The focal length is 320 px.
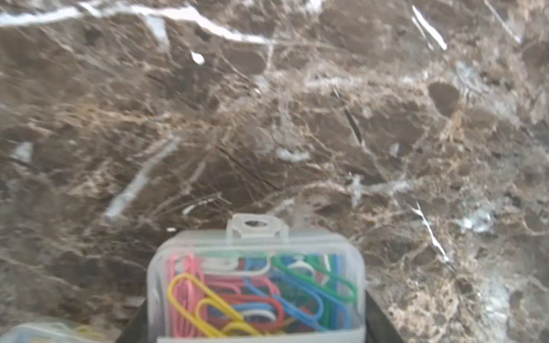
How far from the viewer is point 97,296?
129mm

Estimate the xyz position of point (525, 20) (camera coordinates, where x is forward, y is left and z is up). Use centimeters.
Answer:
(17.0, -13.5, 7.7)

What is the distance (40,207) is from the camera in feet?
0.422

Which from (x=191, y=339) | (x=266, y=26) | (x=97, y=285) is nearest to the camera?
(x=191, y=339)

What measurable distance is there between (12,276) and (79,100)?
0.070 m

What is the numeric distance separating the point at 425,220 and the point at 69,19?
0.610ft

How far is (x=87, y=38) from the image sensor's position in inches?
5.39

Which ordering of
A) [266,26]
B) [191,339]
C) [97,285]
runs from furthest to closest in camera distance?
1. [266,26]
2. [97,285]
3. [191,339]

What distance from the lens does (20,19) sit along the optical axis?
13.3 centimetres

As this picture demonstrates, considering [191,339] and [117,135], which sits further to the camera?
[117,135]

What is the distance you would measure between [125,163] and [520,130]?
0.617ft

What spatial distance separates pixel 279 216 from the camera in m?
0.142

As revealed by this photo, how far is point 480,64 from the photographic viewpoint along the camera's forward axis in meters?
0.163

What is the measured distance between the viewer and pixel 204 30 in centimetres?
14.5

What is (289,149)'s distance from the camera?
5.72 inches

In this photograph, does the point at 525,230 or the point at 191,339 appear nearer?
the point at 191,339

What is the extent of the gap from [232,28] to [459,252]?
0.142 m

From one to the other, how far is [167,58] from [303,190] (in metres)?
0.085

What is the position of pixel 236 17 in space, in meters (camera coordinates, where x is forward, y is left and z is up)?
(0.148, 0.019, 0.071)

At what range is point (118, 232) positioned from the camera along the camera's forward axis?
13.2cm

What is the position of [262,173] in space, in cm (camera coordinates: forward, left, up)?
(14.3, 0.6, 0.0)

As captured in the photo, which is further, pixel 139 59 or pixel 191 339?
pixel 139 59

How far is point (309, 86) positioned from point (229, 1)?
0.057 meters
